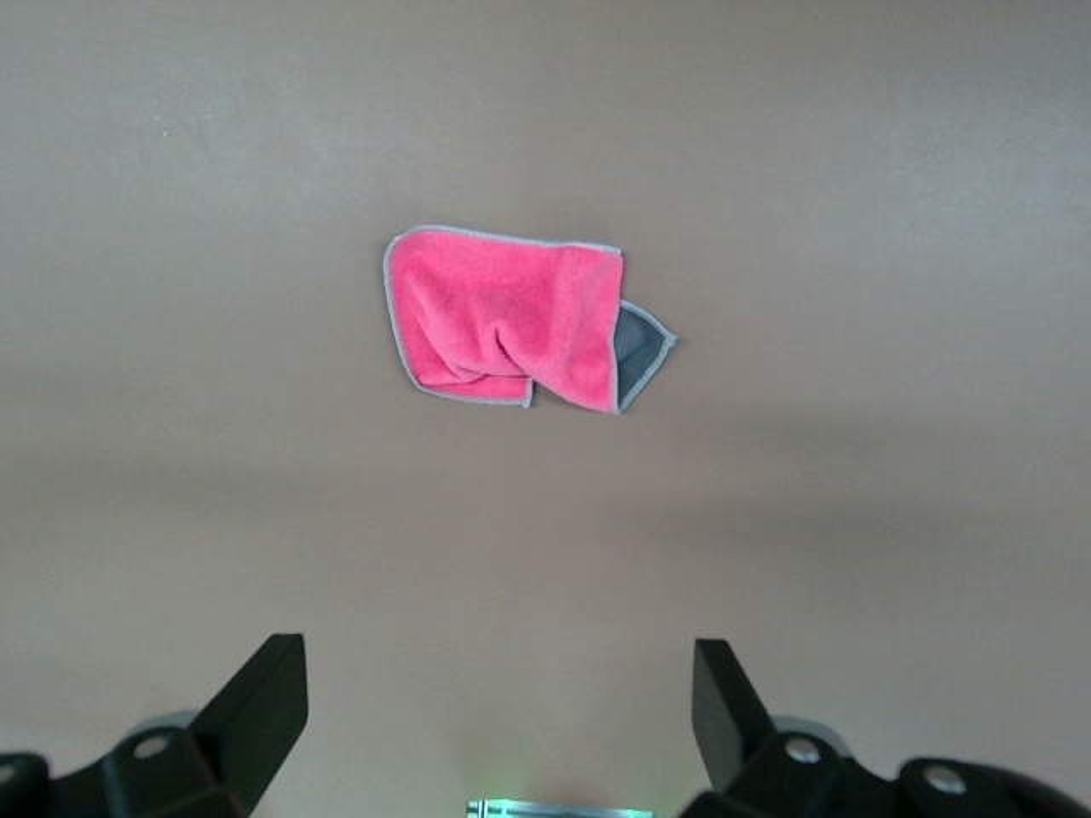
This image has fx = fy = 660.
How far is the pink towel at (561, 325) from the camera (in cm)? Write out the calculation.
Actual span ≈ 24.3 cm
Endpoints: (389, 306), (673, 338)
Span in the image = √((673 - 389)² + (338 - 306)²) = 286 px
Depth = focal length · actual span / span in the image = 660 · 24.3 / 286 = 56.1 cm
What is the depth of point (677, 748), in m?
0.66
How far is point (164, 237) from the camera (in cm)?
55.2
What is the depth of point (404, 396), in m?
0.58
